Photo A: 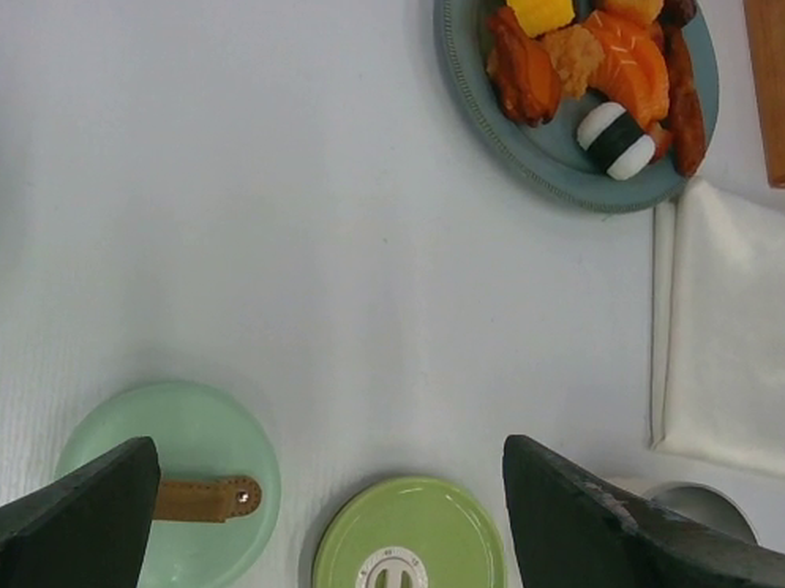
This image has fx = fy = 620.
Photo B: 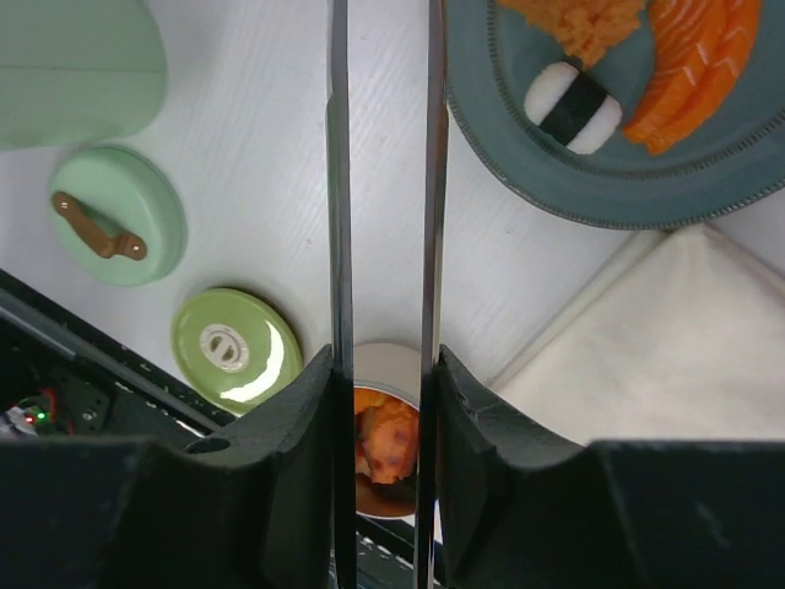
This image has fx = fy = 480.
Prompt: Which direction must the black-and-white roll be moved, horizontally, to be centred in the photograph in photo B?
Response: Left

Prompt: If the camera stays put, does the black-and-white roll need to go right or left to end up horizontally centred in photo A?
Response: Left

